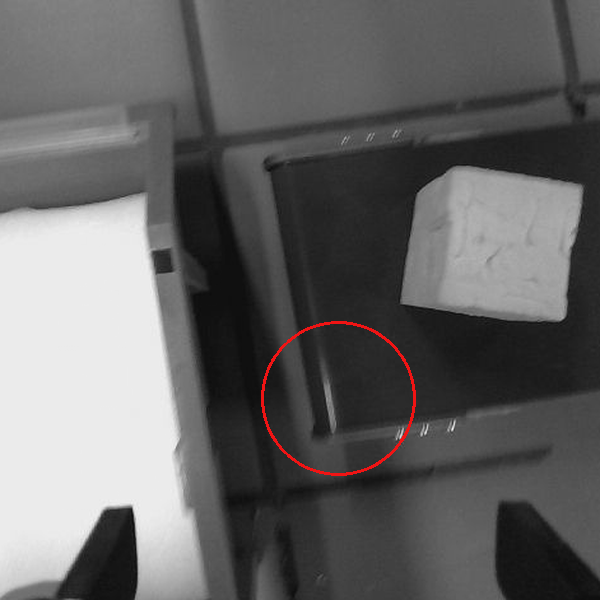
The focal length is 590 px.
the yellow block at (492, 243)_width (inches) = 3.0
